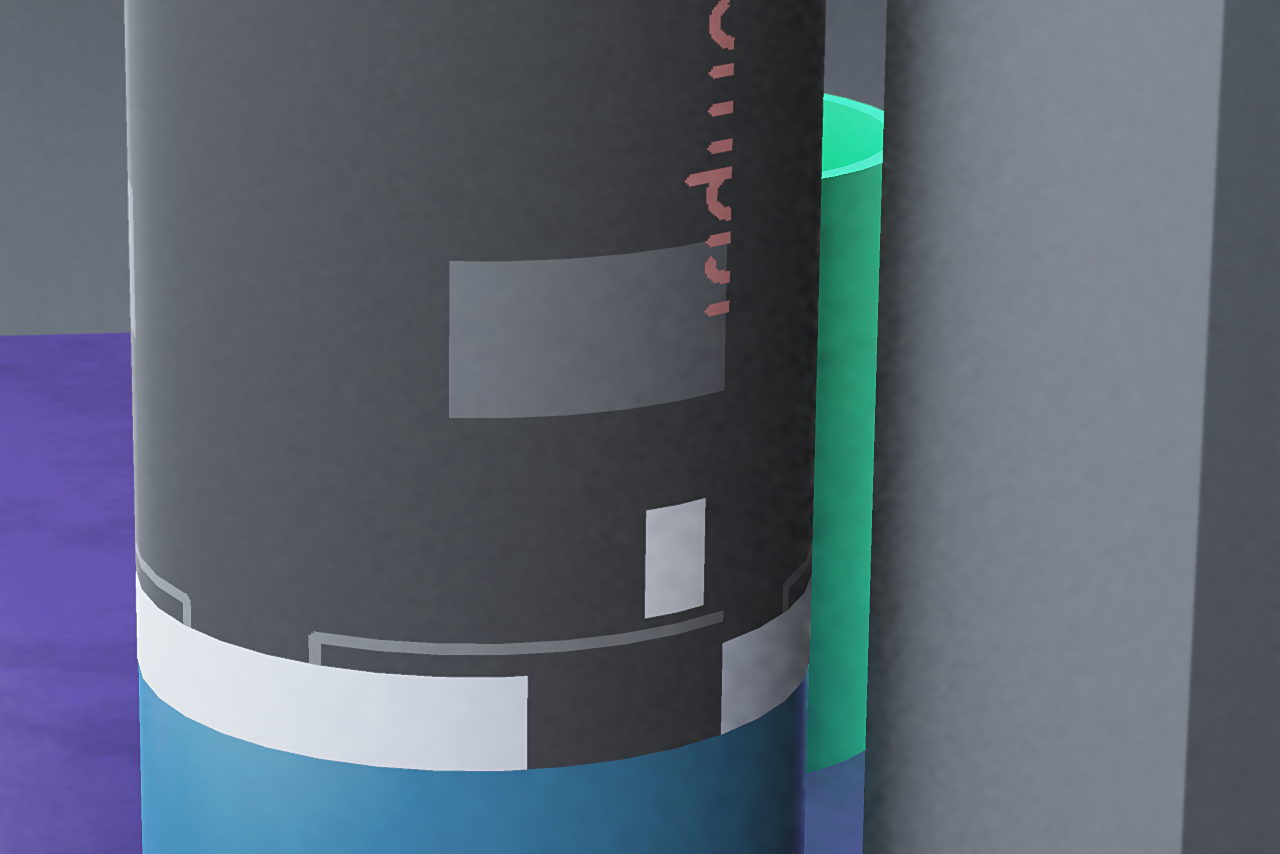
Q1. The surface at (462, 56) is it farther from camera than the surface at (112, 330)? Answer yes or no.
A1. No

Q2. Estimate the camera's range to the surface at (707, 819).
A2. Around 573 mm

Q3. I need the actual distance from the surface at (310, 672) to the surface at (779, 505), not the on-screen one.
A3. Around 63 mm

